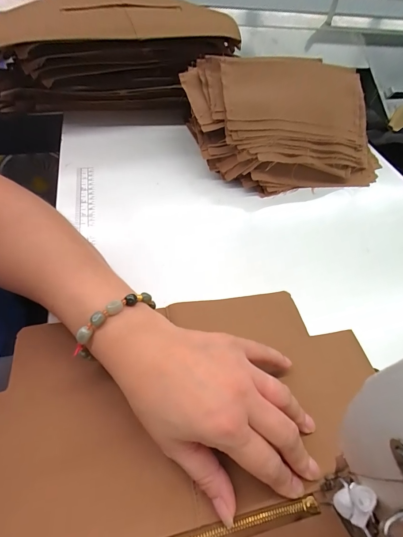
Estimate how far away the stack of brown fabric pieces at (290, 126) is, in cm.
42.6
